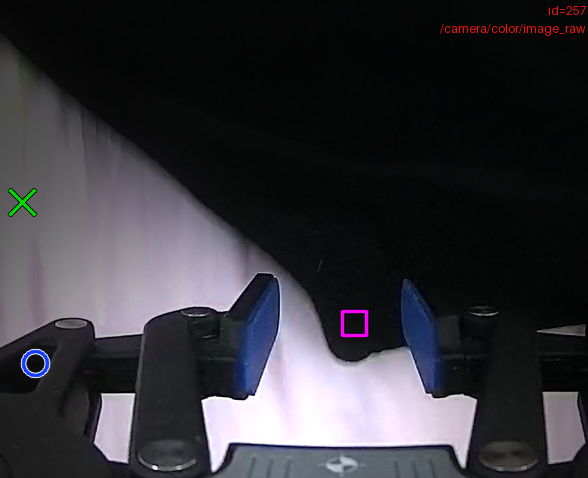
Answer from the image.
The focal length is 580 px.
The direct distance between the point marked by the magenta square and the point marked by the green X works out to 4.9 in.
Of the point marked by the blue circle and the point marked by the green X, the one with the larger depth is the point marked by the green X.
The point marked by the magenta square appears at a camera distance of 7.3 in.
